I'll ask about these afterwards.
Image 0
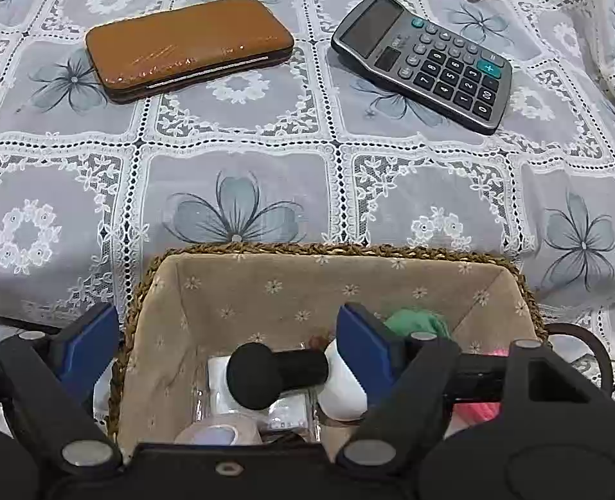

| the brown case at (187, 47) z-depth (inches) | 12.4 |
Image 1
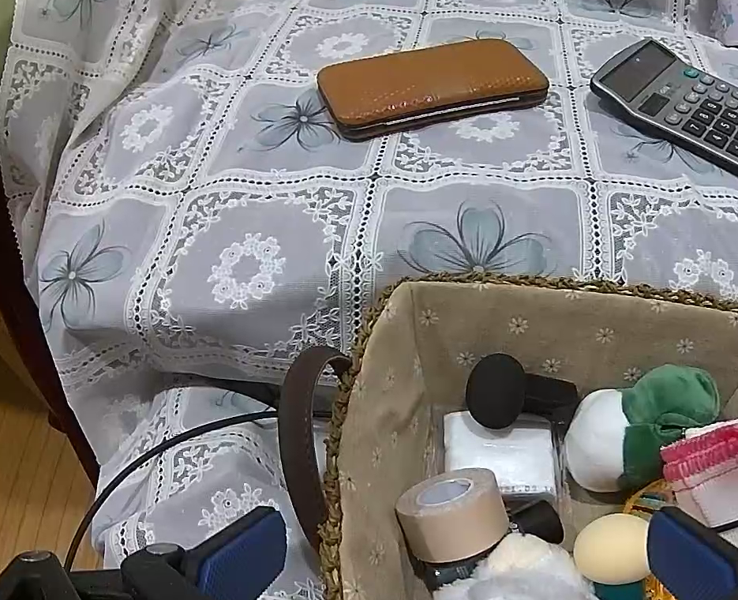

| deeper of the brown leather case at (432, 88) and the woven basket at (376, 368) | brown leather case |
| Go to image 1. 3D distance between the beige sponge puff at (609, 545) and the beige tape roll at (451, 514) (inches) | 2.8 |
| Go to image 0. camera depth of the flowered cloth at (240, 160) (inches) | 11.0 |
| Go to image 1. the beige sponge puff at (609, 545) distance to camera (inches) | 8.7 |
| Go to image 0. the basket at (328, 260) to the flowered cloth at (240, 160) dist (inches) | 3.1 |
